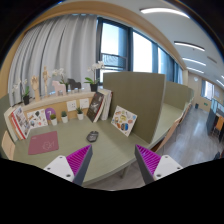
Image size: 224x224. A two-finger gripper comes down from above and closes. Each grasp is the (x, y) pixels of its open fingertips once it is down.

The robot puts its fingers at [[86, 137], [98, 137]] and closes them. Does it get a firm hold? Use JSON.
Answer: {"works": true}

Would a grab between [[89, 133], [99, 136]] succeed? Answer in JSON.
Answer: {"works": true}

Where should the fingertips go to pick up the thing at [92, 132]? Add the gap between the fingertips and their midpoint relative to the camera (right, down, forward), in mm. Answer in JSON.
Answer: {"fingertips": [[85, 139], [99, 135]], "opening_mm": 90, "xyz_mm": [-123, 162, 526]}

